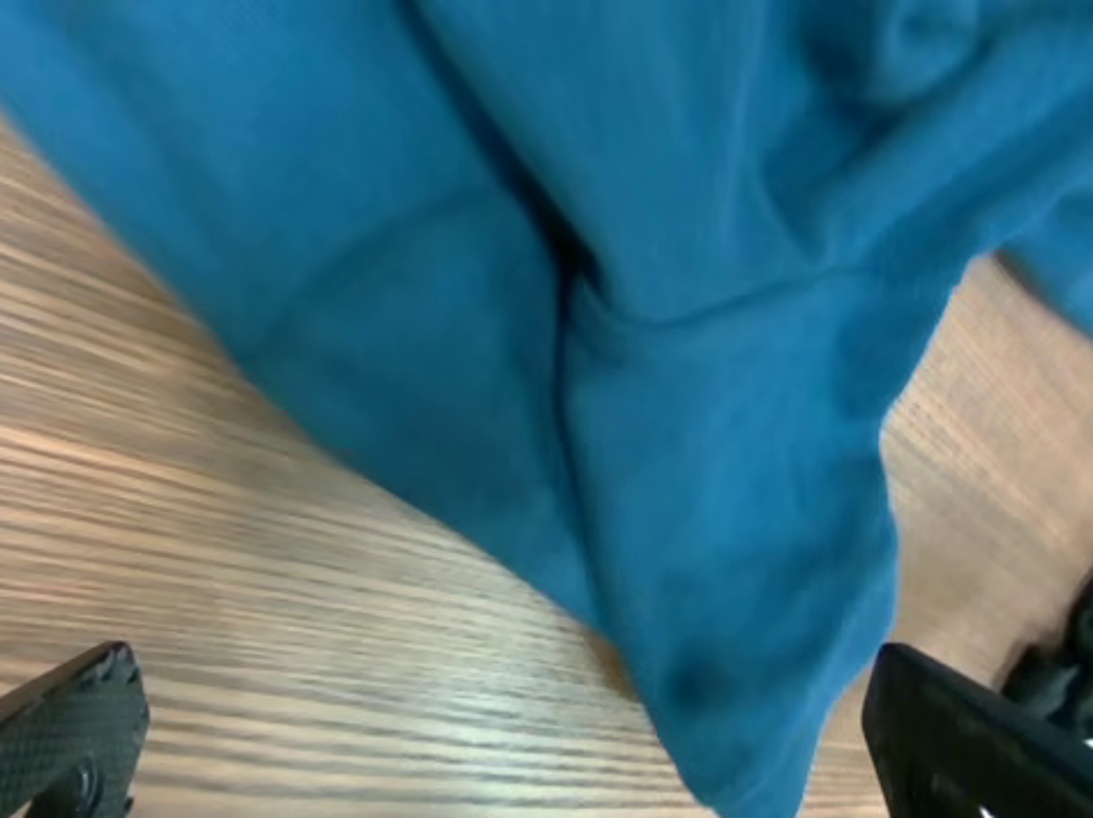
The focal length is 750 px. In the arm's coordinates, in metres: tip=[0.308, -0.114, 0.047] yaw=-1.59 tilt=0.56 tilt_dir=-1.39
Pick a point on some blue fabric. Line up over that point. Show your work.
Blue fabric: at (568, 233)
Spot straight below the gripper: (339, 495)
Error right in the image ≈ 0.052 m
Error up in the image ≈ 0.047 m
Image right, in the arm's axes = (cos(yaw), sin(yaw)) = (cos(-1.59), sin(-1.59)) = (-0.019, -1.000)
Image up, in the arm's axes = (-sin(yaw), cos(yaw)) = (1.000, -0.019)
Move = error right × image right + error up × image up = 0.052 × (-0.019, -1.000) + 0.047 × (1.000, -0.019) = (0.046, -0.053) m
New position = tip + move = (0.308, -0.114) + (0.046, -0.053) = (0.354, -0.167) m
Distance to move = √(0.046² + (-0.053)²) = 0.070 m
Already lined up (within 0.02 m)? 0.070 ≥ 0.02, so no
